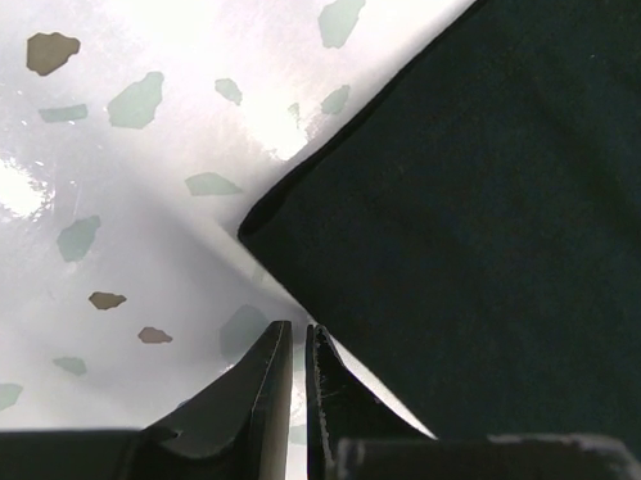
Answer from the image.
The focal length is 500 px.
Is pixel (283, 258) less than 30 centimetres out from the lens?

yes

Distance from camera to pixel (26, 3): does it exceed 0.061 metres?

yes

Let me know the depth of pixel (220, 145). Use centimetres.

The depth is 13.3 centimetres.

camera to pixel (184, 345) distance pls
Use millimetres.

About 144 millimetres from the camera.

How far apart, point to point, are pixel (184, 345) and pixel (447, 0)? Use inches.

Looks like 4.8 inches.

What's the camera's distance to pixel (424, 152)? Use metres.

It's roughly 0.150 metres from the lens.

